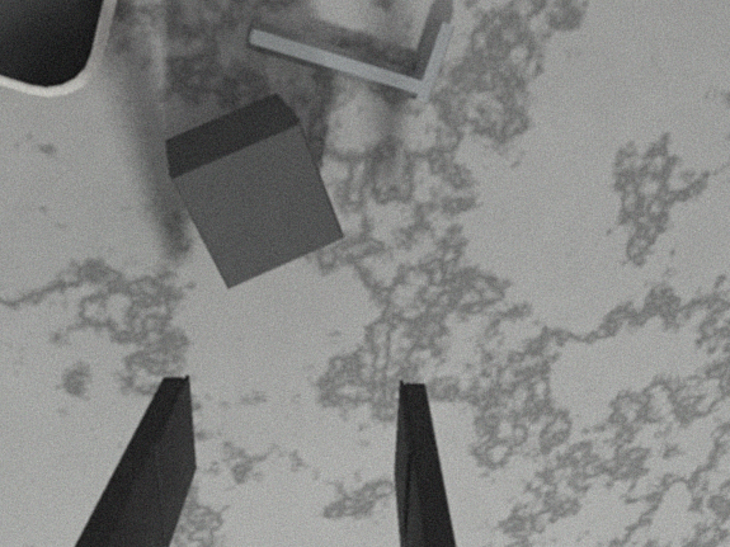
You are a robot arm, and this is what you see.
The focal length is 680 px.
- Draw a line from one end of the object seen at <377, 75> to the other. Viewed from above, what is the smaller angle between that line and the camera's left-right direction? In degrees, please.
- 19 deg.
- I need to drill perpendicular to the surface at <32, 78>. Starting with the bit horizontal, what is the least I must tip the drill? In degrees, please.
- 88 deg.
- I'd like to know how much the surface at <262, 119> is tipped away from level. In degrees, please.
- 90 deg.
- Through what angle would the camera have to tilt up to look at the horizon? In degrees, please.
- 59 deg.
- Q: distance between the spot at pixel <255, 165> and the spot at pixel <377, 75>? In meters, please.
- 0.037 metres.
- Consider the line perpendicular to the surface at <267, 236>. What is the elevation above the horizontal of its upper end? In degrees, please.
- 90 deg.
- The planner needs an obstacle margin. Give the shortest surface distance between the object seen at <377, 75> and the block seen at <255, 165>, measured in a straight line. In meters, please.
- 0.007 metres.
